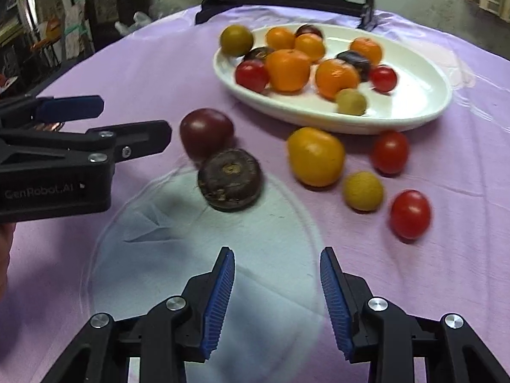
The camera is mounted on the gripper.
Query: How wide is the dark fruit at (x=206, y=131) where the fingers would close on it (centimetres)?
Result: 3.8 centimetres
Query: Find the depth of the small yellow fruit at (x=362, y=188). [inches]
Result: 6.2 inches
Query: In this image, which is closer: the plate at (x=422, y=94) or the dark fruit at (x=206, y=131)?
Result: The dark fruit
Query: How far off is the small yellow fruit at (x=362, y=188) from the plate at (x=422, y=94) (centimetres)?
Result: 17.5 centimetres
